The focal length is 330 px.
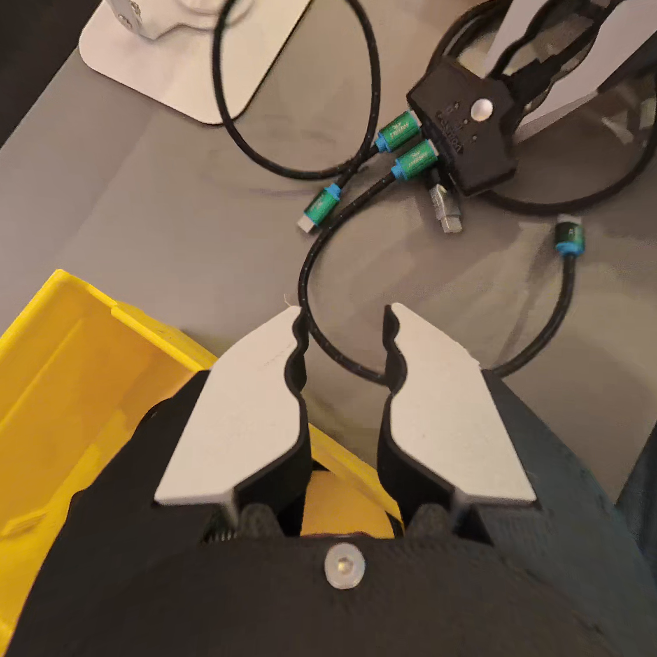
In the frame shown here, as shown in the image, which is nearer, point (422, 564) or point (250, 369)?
point (422, 564)

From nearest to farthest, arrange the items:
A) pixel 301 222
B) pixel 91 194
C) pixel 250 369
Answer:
1. pixel 250 369
2. pixel 301 222
3. pixel 91 194

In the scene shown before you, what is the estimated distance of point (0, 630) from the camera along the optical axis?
0.655 feet

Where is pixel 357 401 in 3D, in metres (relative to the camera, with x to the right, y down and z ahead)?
(0.023, 0.056, 0.253)

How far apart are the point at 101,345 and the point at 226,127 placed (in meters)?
0.198

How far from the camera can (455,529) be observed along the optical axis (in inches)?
2.48

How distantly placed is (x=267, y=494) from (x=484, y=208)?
273mm

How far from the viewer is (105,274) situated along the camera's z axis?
0.939 ft

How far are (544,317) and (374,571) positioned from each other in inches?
10.22

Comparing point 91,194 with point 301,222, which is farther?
point 91,194

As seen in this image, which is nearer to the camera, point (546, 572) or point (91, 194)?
point (546, 572)

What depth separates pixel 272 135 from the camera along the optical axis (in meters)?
0.290

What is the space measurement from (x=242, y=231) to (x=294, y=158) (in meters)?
0.076

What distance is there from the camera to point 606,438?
23.1cm

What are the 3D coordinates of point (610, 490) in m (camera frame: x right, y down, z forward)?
(0.204, 0.117, 0.226)

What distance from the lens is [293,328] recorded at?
0.366 ft

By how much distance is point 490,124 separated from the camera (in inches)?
8.87

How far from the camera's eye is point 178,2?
304 millimetres

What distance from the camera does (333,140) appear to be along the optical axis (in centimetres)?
28.4

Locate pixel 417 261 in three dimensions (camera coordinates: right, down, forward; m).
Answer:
(0.072, -0.054, 0.263)

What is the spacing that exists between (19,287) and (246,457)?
1.090 ft

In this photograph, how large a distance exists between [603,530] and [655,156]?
34.1cm

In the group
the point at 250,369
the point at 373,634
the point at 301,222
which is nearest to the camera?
the point at 373,634
